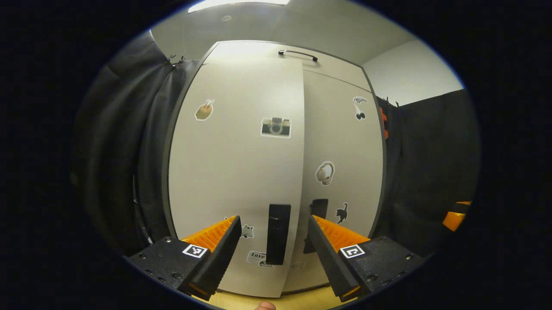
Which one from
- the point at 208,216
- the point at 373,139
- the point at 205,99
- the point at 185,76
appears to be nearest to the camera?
the point at 208,216

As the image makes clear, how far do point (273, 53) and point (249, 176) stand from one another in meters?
0.370

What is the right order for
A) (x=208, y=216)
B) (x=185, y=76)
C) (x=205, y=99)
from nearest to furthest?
1. (x=208, y=216)
2. (x=205, y=99)
3. (x=185, y=76)

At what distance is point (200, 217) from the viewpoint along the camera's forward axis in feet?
0.644

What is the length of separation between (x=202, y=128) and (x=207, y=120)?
2.0cm

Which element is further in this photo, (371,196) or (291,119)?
(371,196)

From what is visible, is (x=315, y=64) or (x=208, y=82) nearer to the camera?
(x=208, y=82)

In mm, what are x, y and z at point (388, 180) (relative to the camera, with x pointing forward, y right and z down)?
(655, 726, 172)

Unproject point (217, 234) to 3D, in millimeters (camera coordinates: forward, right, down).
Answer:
(99, -53, 80)

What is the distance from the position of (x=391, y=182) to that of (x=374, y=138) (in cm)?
64.9

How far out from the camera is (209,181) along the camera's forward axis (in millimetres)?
205

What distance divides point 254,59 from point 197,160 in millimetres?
286

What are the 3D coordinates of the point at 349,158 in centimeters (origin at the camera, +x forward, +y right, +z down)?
(25.9, 15.4, 0.4)

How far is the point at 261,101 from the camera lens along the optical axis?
0.717ft

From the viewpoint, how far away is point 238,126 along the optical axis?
0.213 m

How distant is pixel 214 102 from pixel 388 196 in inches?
38.71

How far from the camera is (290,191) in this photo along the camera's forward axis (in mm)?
199

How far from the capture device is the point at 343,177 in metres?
0.252

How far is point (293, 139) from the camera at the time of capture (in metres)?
0.208

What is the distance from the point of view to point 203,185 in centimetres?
20.6

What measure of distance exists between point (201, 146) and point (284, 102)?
0.549ft

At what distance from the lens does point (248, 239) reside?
182mm
